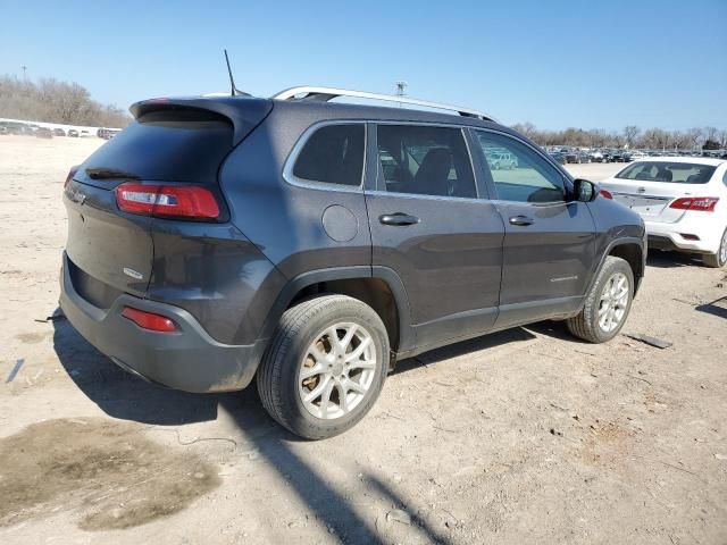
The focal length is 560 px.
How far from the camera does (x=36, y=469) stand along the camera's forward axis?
8.84 ft

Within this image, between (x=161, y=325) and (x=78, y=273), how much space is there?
0.97m

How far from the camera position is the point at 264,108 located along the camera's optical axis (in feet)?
9.25

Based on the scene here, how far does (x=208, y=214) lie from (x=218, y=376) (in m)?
0.79

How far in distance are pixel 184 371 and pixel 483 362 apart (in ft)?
8.17

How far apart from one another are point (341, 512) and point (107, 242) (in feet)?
5.73

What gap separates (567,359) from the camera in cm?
455

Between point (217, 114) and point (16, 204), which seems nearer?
point (217, 114)

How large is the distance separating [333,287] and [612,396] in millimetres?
2172

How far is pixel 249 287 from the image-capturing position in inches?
104

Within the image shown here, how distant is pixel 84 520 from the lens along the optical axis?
2383 millimetres

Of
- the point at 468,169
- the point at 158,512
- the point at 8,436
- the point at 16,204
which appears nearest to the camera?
the point at 158,512

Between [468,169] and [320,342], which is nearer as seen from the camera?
[320,342]

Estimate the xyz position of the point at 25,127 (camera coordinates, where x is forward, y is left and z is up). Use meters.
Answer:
(48.28, 29.19, 12.51)

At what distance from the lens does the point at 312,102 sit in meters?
3.01

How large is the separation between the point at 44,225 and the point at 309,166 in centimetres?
721

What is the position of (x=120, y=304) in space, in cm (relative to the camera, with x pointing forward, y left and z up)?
(271, 118, -16)

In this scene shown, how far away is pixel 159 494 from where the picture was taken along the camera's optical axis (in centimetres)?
258

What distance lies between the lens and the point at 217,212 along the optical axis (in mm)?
2557

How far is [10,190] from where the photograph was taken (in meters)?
12.8

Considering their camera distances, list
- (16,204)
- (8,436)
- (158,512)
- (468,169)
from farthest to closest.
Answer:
1. (16,204)
2. (468,169)
3. (8,436)
4. (158,512)

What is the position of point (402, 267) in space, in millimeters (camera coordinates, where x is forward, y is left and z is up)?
(3207, -225, 29)
